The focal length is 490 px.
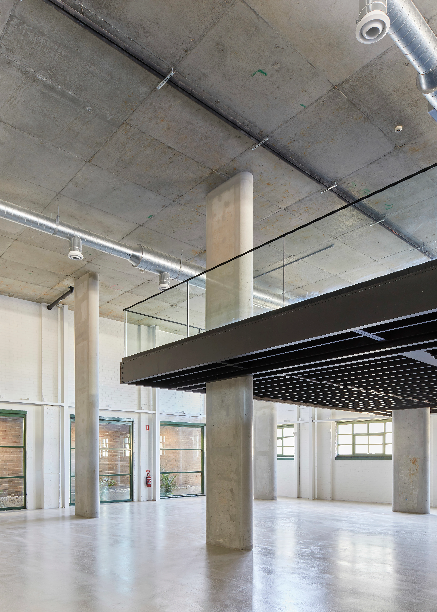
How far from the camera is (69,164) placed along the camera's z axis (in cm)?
884

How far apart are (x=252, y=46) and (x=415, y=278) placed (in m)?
3.72

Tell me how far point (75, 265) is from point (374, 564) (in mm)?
10237

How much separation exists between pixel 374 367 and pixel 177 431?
42.8 feet

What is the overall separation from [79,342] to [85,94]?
8600mm

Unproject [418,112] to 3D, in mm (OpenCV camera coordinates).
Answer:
(3118, -3008, 7660)

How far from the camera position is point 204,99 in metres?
7.30

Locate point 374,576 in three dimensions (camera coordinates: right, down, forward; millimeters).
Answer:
(2068, 3580, 6500)

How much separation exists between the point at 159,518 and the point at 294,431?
354 inches

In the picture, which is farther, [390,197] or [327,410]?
[327,410]

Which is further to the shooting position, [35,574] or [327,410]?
[327,410]

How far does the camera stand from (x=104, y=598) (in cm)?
552

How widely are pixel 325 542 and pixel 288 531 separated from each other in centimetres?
149

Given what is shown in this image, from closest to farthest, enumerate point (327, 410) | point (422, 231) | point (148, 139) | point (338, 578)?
point (422, 231)
point (338, 578)
point (148, 139)
point (327, 410)

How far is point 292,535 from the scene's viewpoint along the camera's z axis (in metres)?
9.79

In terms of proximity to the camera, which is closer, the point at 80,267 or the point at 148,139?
the point at 148,139

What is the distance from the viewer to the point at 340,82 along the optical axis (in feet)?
23.0

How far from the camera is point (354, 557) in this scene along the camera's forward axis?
764 centimetres

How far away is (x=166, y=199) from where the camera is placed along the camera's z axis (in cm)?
1007

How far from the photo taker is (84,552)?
8125mm

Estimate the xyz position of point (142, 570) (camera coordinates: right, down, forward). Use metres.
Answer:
(-1.05, 3.66, 6.79)

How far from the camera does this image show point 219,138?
8180 millimetres

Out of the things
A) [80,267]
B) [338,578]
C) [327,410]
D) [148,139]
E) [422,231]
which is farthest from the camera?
[327,410]
